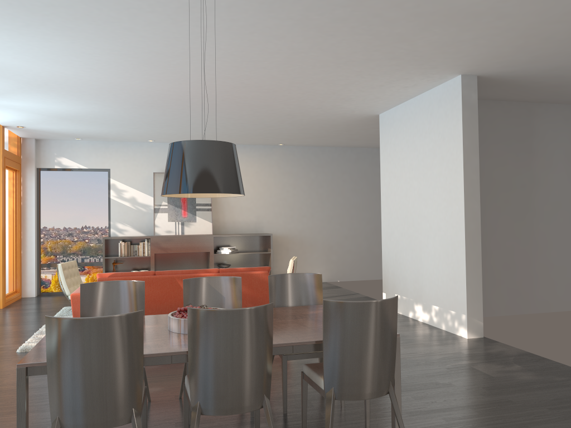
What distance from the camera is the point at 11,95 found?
6.54 meters

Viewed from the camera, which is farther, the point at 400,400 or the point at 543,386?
the point at 543,386

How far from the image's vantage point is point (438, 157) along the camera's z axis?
253 inches

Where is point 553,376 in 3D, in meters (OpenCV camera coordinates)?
(2.39, 1.49, 4.41)

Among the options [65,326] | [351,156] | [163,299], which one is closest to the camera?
[65,326]

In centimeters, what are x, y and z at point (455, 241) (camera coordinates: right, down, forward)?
(208, 39, 606)

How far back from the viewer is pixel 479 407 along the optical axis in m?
3.72

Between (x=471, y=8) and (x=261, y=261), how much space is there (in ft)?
25.2

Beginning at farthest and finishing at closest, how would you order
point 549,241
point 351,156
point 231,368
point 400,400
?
point 351,156 > point 549,241 > point 400,400 > point 231,368

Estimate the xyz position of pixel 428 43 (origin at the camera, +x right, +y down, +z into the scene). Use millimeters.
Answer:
(1402, -1633, 4848)

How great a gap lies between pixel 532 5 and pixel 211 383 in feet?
12.5

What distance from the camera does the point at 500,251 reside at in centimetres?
720

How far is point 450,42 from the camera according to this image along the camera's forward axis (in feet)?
15.9

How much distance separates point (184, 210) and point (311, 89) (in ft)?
16.1

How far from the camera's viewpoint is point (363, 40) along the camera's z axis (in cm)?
476

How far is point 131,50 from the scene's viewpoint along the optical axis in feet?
16.2

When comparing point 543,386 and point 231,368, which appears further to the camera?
point 543,386

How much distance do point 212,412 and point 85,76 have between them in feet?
14.8

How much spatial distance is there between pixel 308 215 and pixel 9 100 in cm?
651

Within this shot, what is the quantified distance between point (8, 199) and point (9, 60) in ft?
15.9

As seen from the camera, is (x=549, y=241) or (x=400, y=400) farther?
(x=549, y=241)

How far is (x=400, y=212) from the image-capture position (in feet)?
24.4

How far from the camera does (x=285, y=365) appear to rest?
367 cm
